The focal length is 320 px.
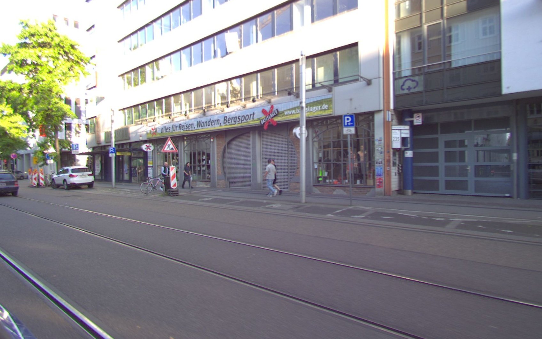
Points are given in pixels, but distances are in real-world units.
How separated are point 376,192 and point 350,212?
14.7 feet

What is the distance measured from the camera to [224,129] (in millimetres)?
19481

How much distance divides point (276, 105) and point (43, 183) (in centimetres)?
2342

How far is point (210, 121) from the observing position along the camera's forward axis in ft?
66.9

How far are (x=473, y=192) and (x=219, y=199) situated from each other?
1064 cm

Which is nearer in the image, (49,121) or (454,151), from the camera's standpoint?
(454,151)

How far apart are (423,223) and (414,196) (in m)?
5.13

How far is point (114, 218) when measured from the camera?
377 inches

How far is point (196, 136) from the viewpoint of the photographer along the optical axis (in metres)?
22.3

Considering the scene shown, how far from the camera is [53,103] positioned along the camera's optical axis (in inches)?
1073

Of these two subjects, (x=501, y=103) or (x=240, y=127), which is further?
(x=240, y=127)

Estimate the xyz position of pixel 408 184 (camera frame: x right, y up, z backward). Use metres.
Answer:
(5.79, -0.59, -13.58)

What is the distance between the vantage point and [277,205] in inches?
485

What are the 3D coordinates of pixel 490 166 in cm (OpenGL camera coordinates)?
(841, 10, -1239)

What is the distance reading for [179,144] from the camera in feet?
78.0

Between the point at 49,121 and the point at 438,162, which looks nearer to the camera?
the point at 438,162

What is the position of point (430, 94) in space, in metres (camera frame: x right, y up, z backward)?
(6.23, 2.85, -12.57)

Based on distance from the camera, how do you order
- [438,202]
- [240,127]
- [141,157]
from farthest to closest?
1. [141,157]
2. [240,127]
3. [438,202]

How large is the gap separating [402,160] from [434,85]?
3.36 metres

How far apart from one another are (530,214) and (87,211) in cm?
1367

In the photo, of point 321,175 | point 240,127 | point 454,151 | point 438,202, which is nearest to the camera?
point 438,202

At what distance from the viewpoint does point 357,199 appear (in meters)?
13.2

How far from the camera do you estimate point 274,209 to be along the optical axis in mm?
11428
